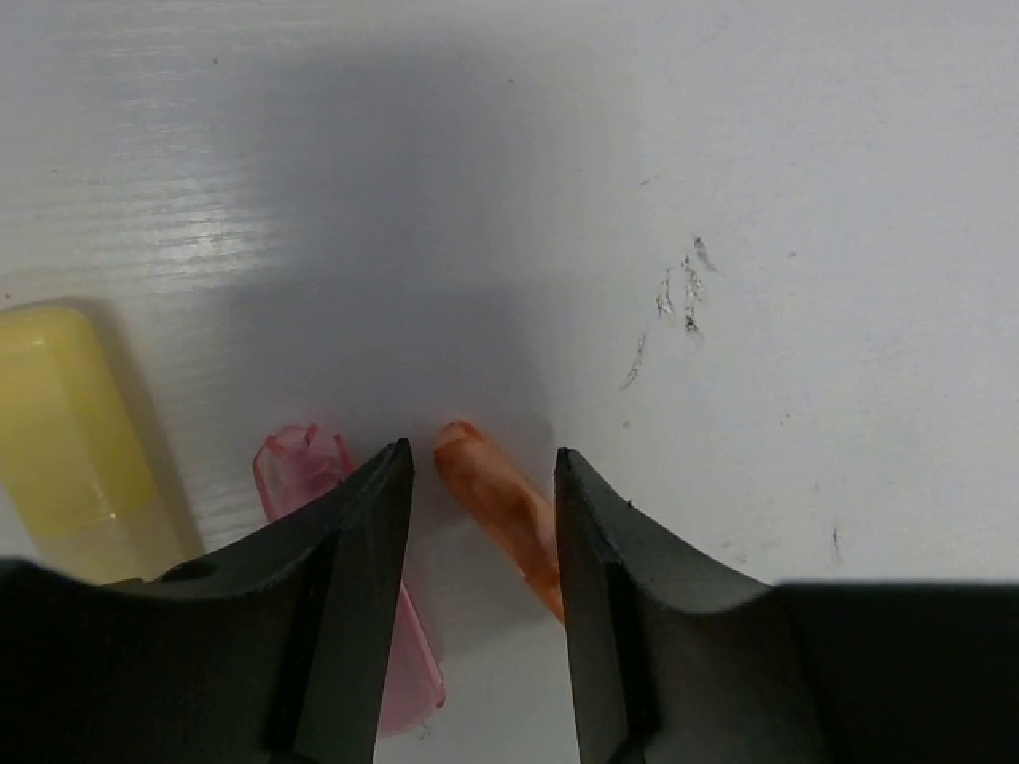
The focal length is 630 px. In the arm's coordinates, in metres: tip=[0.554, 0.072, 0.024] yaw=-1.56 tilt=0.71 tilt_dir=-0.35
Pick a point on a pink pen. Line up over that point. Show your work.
Pink pen: pixel (311, 475)
Going straight down, the gripper lands at: (481, 459)
Gap right in the picture ≈ -0.040 m
Gap up in the picture ≈ -0.002 m
Picture right, in the arm's axes = (cos(yaw), sin(yaw)) = (cos(-1.56), sin(-1.56)) = (0.011, -1.000)
Picture up, in the arm's axes = (-sin(yaw), cos(yaw)) = (1.000, 0.011)
Move = gap right × picture right + gap up × picture up = -0.040 × (0.011, -1.000) + (-0.002) × (1.000, 0.011) = (-0.002, 0.040) m
Target = tip + move = (0.554, 0.072) + (-0.002, 0.040) = (0.552, 0.112) m
Length of the move = √((-0.002)² + 0.040²) = 0.040 m
Lined up before the move (within 0.02 m)? 0.040 ≥ 0.02, so no
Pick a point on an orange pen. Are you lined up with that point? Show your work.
Orange pen: pixel (507, 513)
Going straight down, the gripper lands at: (481, 459)
Gap right in the picture ≈ 0.006 m
Gap up in the picture ≈ -0.013 m
Picture right, in the arm's axes = (cos(yaw), sin(yaw)) = (cos(-1.56), sin(-1.56)) = (0.011, -1.000)
Picture up, in the arm's axes = (-sin(yaw), cos(yaw)) = (1.000, 0.011)
Move = gap right × picture right + gap up × picture up = 0.006 × (0.011, -1.000) + (-0.013) × (1.000, 0.011) = (-0.013, -0.006) m
Target = tip + move = (0.554, 0.072) + (-0.013, -0.006) = (0.541, 0.066) m
Length of the move = √((-0.013)² + (-0.006)²) = 0.014 m
Lined up (within 0.02 m)? 0.014 < 0.02, so yes
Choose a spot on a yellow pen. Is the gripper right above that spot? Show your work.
Yellow pen: pixel (64, 432)
Going straight down, the gripper lands at: (481, 459)
Gap right in the picture ≈ -0.084 m
Gap up in the picture ≈ 0.015 m
Picture right, in the arm's axes = (cos(yaw), sin(yaw)) = (cos(-1.56), sin(-1.56)) = (0.011, -1.000)
Picture up, in the arm's axes = (-sin(yaw), cos(yaw)) = (1.000, 0.011)
Move = gap right × picture right + gap up × picture up = -0.084 × (0.011, -1.000) + 0.015 × (1.000, 0.011) = (0.014, 0.084) m
Target = tip + move = (0.554, 0.072) + (0.014, 0.084) = (0.568, 0.156) m
Length of the move = √(0.014² + 0.084²) = 0.085 m
Lined up (within 0.02 m)? 0.085 ≥ 0.02, so no
